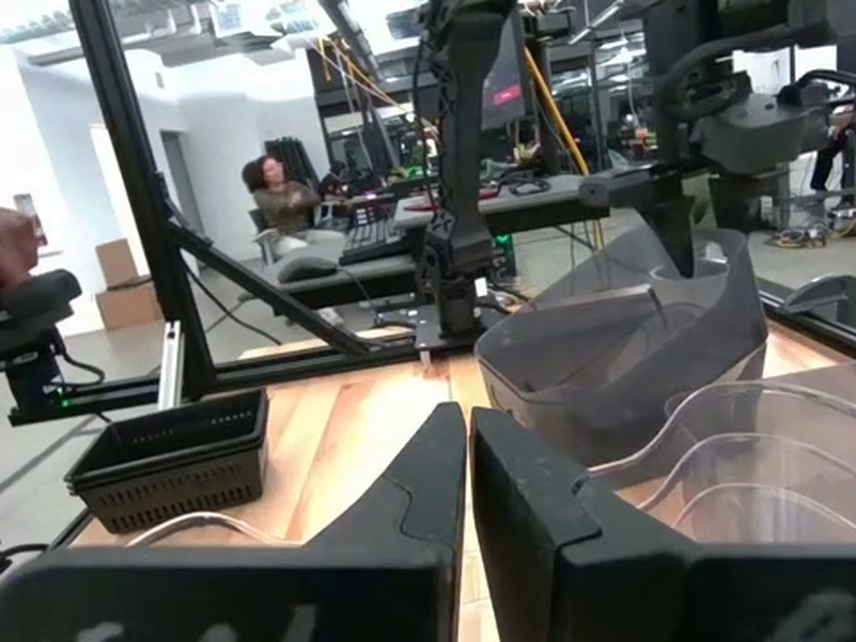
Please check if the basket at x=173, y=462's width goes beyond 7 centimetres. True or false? true
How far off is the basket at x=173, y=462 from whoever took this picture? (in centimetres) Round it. Depth: 47 centimetres.
